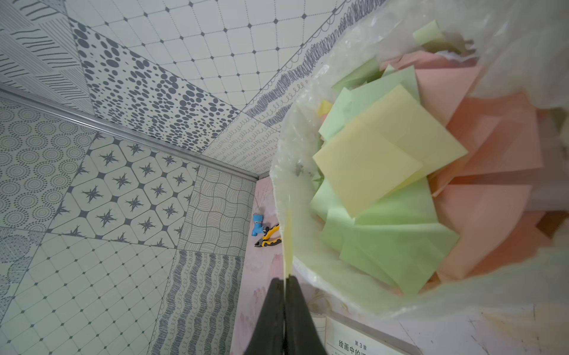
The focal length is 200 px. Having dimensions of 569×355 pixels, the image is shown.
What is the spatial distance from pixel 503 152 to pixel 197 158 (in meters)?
0.847

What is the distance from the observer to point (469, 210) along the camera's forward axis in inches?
4.53

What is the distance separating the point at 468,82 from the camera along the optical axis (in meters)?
0.116

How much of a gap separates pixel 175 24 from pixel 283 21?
0.605 ft

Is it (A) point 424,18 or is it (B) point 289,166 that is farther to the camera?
(B) point 289,166

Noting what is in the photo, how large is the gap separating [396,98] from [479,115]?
0.053 meters

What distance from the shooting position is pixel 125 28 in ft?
1.155

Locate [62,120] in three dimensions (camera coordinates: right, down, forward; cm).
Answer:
(-67.8, -15.4, 61.3)

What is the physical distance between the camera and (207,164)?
2.729ft

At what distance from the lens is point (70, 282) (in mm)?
554

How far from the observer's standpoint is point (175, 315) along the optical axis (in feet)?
2.237

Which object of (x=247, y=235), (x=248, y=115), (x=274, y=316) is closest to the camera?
(x=274, y=316)

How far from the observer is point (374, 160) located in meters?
0.141

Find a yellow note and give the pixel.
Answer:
(288, 240)

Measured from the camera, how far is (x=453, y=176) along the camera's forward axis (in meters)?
0.120

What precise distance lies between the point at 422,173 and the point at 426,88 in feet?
0.219

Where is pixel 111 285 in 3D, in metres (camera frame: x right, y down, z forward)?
(-0.516, 0.315, 0.601)
